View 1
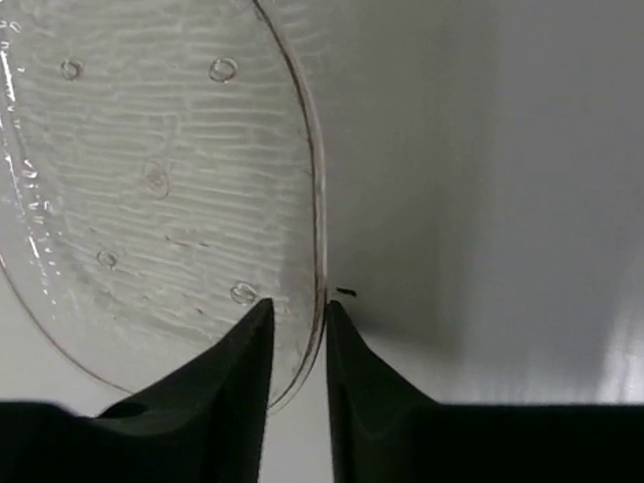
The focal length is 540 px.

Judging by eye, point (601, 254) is eleven centimetres from the camera.
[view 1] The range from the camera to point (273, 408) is eighteen centimetres.
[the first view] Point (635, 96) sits ten centimetres from the camera.
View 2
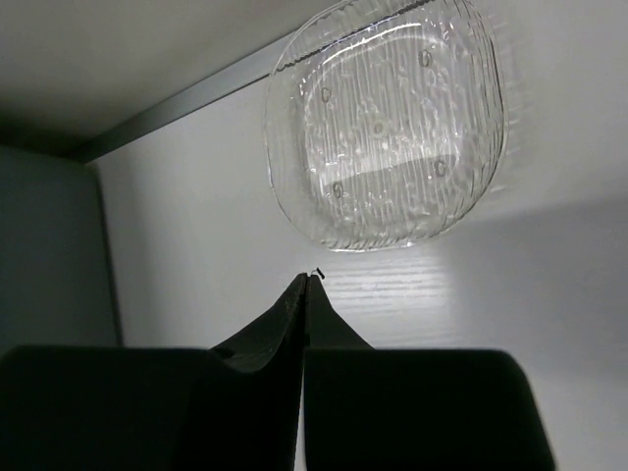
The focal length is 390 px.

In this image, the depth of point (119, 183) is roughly thirty-seven centimetres.
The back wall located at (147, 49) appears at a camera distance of twenty-seven centimetres.
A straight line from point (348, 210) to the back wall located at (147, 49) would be eighteen centimetres long.
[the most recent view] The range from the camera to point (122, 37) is twenty-five centimetres.
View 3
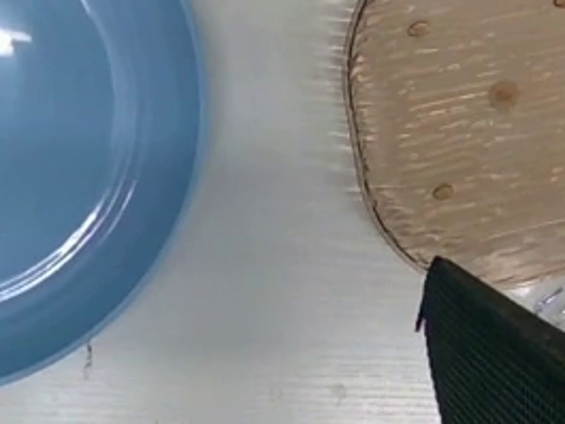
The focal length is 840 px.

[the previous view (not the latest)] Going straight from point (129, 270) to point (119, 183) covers eight centimetres.
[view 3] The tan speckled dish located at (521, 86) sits thirty-four centimetres from the camera.
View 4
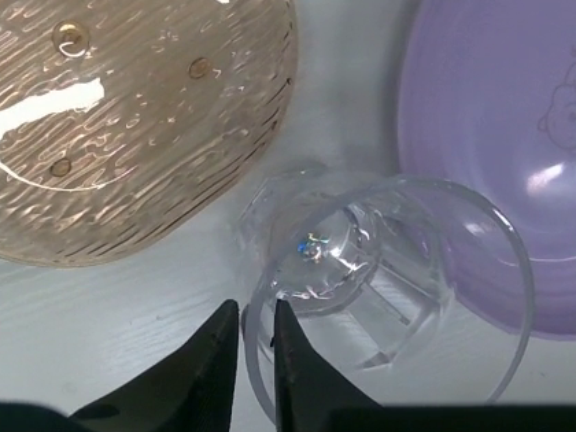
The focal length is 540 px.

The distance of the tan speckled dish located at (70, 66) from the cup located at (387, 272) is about fourteen centimetres.
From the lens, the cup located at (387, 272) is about twenty-one centimetres away.
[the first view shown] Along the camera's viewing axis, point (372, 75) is twelve centimetres out.
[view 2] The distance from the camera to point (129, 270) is thirty-six centimetres.
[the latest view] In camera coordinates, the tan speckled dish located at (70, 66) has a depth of nineteen centimetres.
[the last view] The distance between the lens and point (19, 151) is nineteen centimetres.
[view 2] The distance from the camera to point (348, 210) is twenty-four centimetres.
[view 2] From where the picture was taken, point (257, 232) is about twenty-eight centimetres away.
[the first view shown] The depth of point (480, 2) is eleven centimetres.
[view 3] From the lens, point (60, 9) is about twenty-nine centimetres away.
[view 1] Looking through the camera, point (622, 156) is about ten centimetres away.
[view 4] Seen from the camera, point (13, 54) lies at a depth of eighteen centimetres.
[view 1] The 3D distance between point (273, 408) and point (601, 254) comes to eleven centimetres.
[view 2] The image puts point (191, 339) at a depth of thirty-two centimetres.
